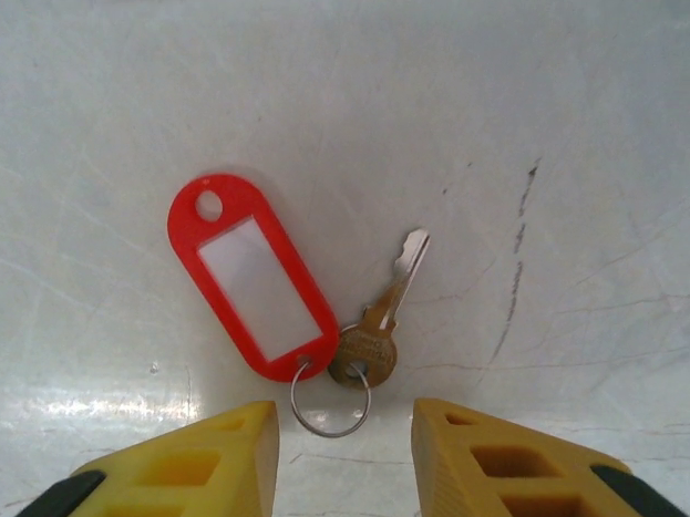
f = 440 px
Input: i need the depth for the brass key near (381, 327)
A rough figure will do.
Output: 10 centimeters
Input: does the keys near (255, 281) sit further than 20 centimeters away from the lens
Output: no
Input: How far is the point at (287, 41) from where the picture was taken? A rough figure will do.
Output: 8 centimeters
Input: Say the depth of the point at (523, 302). A rough figure will do.
Output: 10 centimeters
Input: Let me know the depth of the point at (329, 30). A rough figure will do.
Output: 9 centimeters
